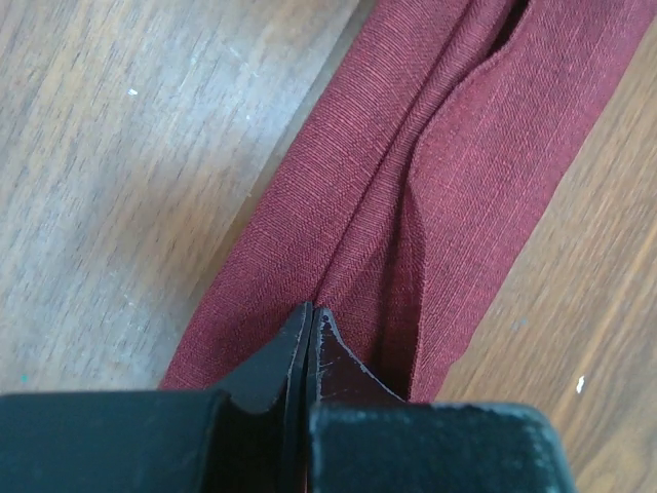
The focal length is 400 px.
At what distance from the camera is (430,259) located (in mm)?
145

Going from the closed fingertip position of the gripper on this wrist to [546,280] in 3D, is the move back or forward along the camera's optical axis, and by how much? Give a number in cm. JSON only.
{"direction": "forward", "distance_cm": 3.2}

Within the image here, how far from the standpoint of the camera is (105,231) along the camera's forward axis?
0.431 feet

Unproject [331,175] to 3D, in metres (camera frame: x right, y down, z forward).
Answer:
(-0.001, -0.025, 0.133)

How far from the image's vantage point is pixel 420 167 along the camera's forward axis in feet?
0.461

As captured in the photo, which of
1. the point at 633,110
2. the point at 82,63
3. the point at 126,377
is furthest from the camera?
the point at 633,110

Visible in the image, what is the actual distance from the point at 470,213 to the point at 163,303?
0.115m

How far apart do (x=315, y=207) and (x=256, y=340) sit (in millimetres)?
51

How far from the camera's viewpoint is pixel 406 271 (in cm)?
14.6

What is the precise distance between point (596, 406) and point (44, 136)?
0.266 m

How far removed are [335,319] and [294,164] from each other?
0.189 ft

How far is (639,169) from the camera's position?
0.593 ft

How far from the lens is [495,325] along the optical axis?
0.178m

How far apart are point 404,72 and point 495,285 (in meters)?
0.086

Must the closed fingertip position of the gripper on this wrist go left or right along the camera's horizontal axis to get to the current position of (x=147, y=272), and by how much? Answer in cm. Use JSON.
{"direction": "left", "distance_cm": 5.7}

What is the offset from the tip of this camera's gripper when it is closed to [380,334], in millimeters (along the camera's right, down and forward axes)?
(25, 8, 4)

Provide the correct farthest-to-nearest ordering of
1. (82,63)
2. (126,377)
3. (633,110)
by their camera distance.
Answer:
(633,110)
(126,377)
(82,63)

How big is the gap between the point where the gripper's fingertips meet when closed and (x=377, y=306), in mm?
24

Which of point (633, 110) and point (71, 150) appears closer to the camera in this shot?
point (71, 150)

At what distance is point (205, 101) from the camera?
0.430ft

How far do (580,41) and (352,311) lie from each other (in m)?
0.129

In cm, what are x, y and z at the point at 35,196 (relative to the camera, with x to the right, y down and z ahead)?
(-9.4, -1.7, 12.5)

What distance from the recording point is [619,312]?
0.639 feet

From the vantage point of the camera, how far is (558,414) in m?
0.198

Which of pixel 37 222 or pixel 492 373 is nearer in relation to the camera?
pixel 37 222

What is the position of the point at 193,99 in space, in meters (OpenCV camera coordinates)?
(-0.046, -0.049, 0.130)
